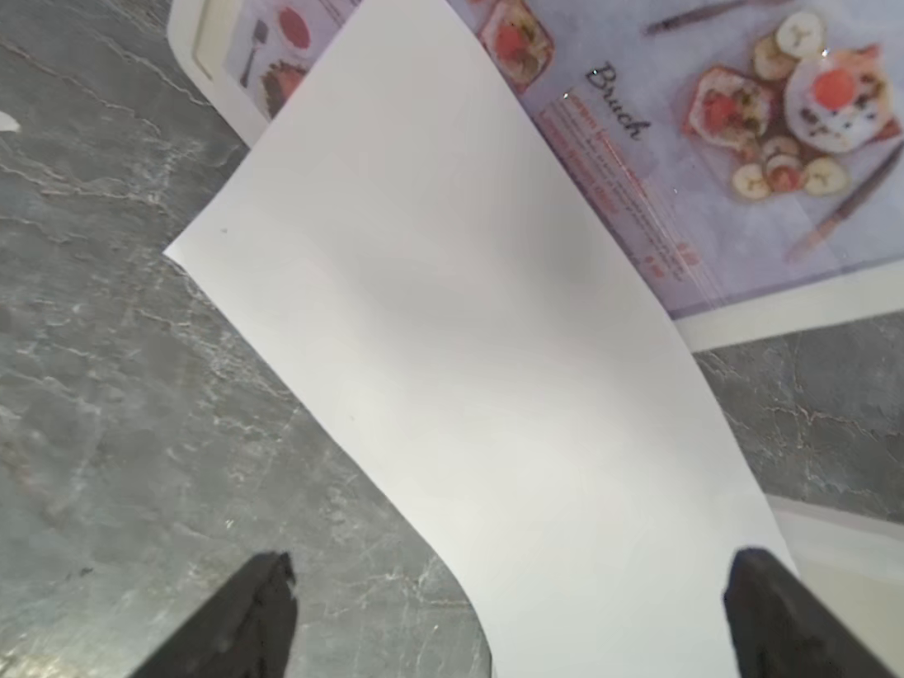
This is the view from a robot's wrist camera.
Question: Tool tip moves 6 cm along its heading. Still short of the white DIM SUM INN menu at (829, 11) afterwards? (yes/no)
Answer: no

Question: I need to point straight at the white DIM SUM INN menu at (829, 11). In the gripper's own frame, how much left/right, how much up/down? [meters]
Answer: You'd move 0.052 m to the right and 0.083 m up.

